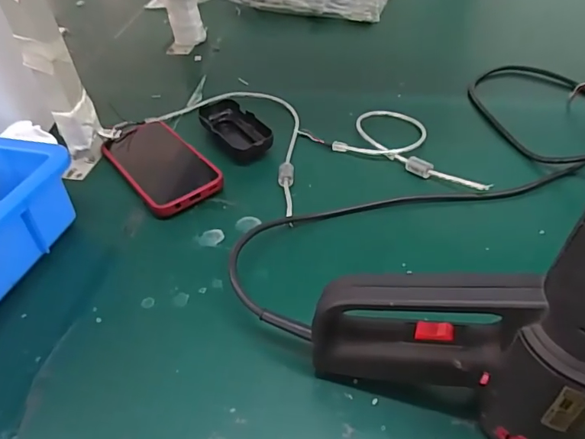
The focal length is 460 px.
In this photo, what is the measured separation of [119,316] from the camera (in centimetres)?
38.7

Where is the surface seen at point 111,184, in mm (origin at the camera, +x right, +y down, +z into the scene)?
(-204, -40, 516)

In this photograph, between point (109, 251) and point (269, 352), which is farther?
point (109, 251)

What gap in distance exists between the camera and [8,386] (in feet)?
1.108

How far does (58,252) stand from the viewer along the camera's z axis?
43.4cm

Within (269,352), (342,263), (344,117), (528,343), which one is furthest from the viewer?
(344,117)

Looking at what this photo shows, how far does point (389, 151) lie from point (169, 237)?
251 mm

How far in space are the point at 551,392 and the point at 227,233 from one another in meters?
0.297

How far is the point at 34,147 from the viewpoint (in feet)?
1.406

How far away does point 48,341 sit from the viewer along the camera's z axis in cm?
36.6

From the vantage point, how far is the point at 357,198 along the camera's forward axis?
1.592ft

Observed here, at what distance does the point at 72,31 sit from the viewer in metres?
0.817

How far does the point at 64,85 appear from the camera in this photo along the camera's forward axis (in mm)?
481

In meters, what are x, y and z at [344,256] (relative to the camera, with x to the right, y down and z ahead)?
(0.049, 0.035, 0.441)

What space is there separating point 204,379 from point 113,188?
26.2 centimetres

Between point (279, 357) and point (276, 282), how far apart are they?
0.264ft

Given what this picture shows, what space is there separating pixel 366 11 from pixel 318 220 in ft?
1.503

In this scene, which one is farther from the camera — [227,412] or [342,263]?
[342,263]

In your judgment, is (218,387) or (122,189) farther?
(122,189)

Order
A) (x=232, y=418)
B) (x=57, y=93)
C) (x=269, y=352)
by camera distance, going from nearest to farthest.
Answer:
(x=232, y=418) → (x=269, y=352) → (x=57, y=93)

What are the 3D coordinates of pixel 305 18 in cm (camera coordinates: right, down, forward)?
(2.1, -34.9, 81.1)

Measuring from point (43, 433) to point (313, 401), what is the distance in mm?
190

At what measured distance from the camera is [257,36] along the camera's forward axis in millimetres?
767
